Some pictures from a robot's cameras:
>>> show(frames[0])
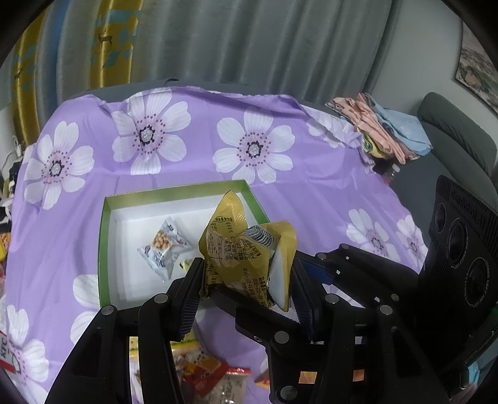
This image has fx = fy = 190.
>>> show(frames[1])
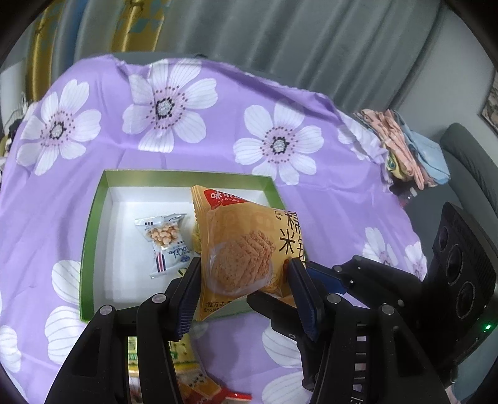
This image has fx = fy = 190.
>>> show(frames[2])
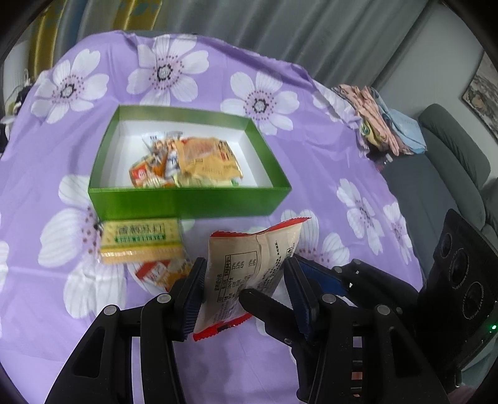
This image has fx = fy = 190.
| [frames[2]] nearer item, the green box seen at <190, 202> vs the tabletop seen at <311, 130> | the green box |
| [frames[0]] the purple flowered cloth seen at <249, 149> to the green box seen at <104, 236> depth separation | 0.290 meters |
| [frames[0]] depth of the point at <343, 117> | 0.605 meters |
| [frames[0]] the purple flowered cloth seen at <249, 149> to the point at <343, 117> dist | 0.415 meters |
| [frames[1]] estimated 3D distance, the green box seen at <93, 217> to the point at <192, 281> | 0.181 meters |
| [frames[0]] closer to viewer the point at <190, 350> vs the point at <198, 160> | the point at <190, 350> |
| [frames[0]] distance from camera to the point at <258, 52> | 0.696 meters |
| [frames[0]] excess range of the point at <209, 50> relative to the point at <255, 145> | 0.085 meters |
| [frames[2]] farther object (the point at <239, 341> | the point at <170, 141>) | the point at <170, 141> |
